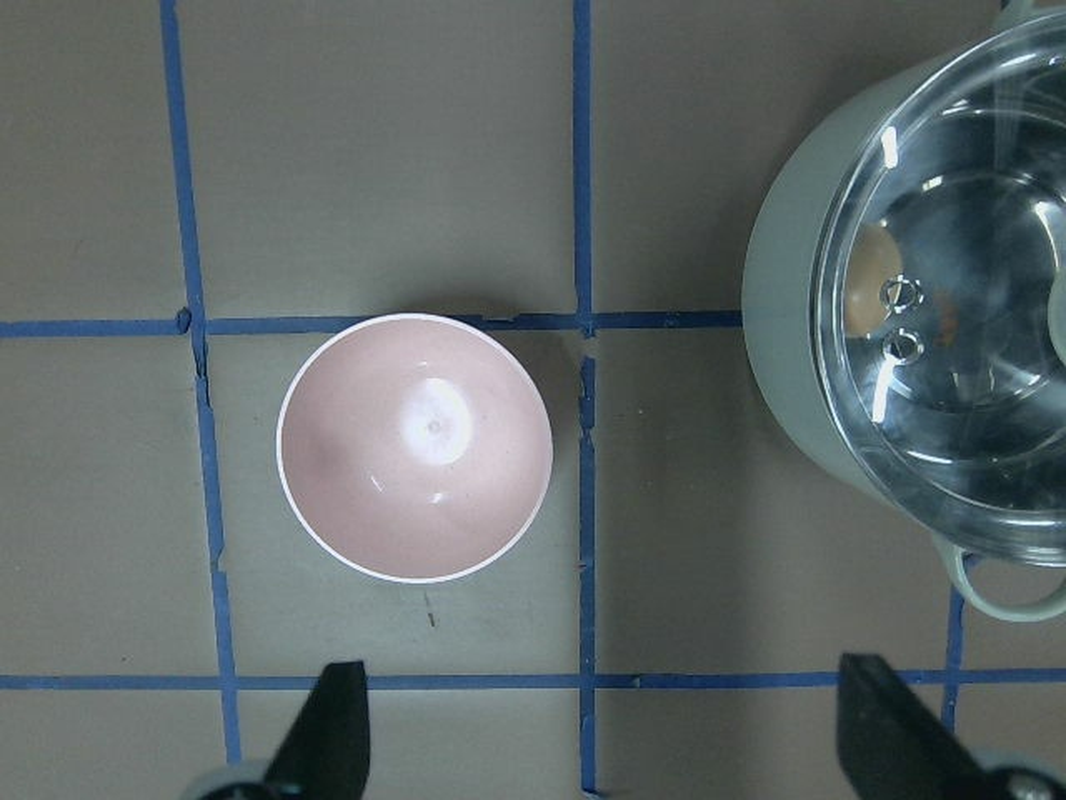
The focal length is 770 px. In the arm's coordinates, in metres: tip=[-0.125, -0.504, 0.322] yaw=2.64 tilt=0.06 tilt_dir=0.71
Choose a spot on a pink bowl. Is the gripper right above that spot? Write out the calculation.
Pink bowl: at (417, 434)
Going straight down, the gripper lands at: (568, 413)
Error right in the picture ~ -0.092 m
Error up in the picture ~ -0.011 m
Picture right, in the arm's axes = (cos(yaw), sin(yaw)) = (cos(2.64), sin(2.64)) = (-0.877, 0.481)
Picture up, in the arm's axes = (-sin(yaw), cos(yaw)) = (-0.481, -0.877)
Move = error right * picture right + error up * picture up = -0.092 * (-0.877, 0.481) + (-0.011) * (-0.481, -0.877) = (0.086, -0.035) m
Goal = tip + move = (-0.125, -0.504) + (0.086, -0.035) = (-0.039, -0.539) m
Length of the move = sqrt(0.086**2 + (-0.035)**2) = 0.093 m
Lined up (within 0.02 m)? 0.093 >= 0.02, so no
